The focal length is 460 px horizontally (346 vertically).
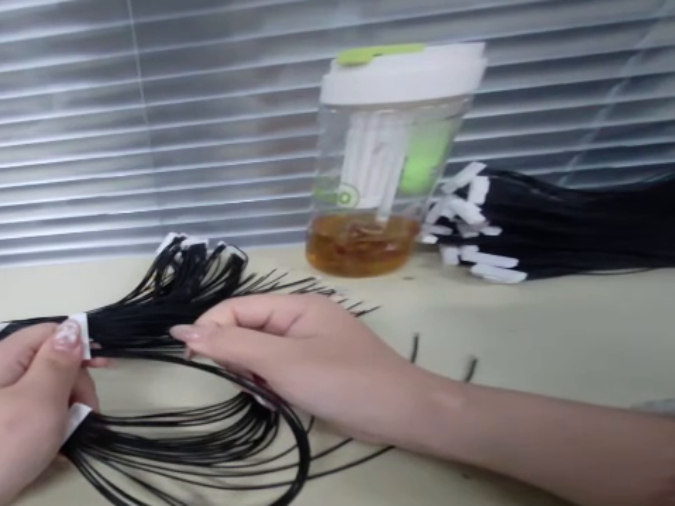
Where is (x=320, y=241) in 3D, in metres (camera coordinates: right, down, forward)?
(-0.013, -0.013, 0.403)

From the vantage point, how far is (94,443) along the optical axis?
164 millimetres

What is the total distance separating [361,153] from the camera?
0.361 meters

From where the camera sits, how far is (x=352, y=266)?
404 millimetres

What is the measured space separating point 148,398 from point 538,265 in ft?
1.004

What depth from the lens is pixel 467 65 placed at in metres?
0.344

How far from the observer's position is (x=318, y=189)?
0.383 meters

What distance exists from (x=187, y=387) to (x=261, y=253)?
225mm

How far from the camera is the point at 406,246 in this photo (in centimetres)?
40.0

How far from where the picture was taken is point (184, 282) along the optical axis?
0.342 meters

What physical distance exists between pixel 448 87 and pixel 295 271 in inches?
6.52

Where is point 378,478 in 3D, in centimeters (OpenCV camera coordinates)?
(2.1, 12.5, 20.1)

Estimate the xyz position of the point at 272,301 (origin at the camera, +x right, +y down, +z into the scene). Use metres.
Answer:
(-0.026, 0.027, 0.218)

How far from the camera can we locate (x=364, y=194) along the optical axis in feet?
1.229

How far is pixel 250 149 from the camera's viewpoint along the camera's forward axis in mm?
558
